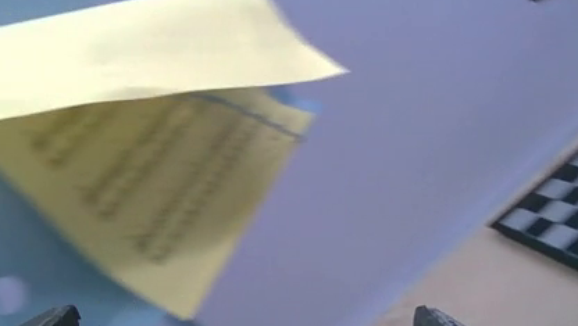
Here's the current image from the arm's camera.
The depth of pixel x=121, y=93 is 27.2 cm.
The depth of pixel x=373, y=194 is 86.0 cm.
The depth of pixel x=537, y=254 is 81.0 cm.
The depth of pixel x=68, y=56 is 28.2 cm.
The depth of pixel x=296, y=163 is 79.7 cm.
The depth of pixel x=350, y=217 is 85.1 cm.
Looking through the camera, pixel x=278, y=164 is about 43.8 cm away.
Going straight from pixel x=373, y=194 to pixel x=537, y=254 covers 23.7 cm.
